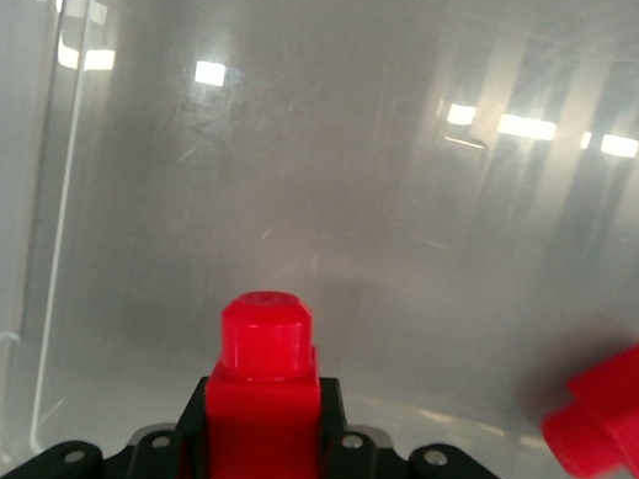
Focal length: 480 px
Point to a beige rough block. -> No beige rough block in view, so I can't say.
Point to a bright red block, then give the depth in millimeters. -> (264, 406), 125mm
For this image, determine the depth of the spot at (470, 411). -> Roughly 210mm
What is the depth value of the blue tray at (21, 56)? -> I don't see the blue tray anywhere in the frame.
